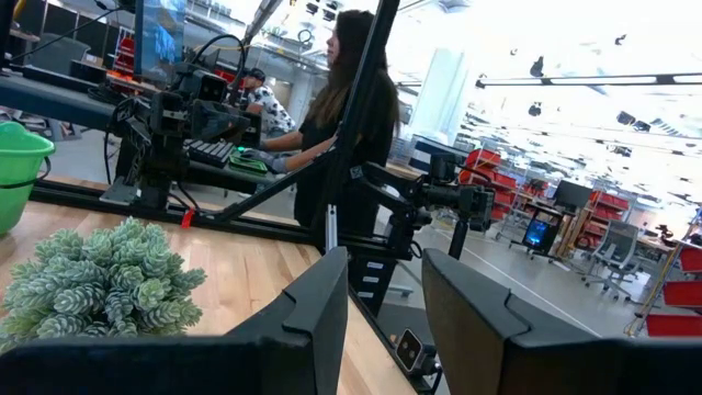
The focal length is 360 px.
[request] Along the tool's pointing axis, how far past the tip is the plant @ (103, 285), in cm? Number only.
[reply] 13.5
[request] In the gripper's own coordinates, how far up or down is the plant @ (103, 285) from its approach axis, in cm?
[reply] 9.9 down
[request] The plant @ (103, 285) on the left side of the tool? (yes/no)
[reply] yes
